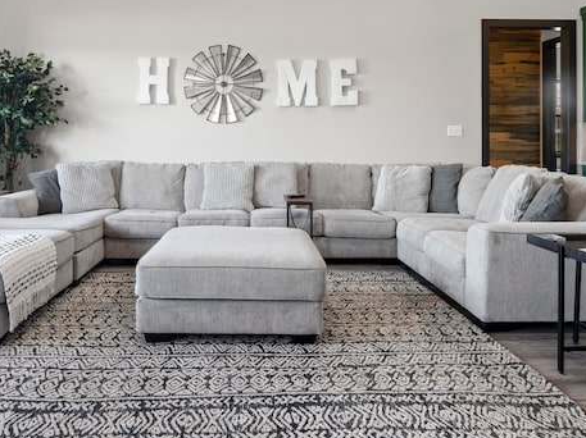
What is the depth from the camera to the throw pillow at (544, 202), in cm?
332.2
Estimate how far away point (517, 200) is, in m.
3.471
